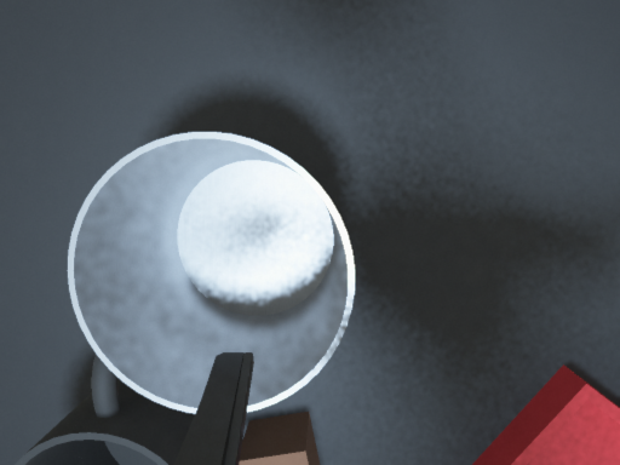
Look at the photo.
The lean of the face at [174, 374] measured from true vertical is 2 deg.
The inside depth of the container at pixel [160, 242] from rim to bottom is 89 millimetres.
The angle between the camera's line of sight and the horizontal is 82 deg.
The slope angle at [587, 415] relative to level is 0 deg.
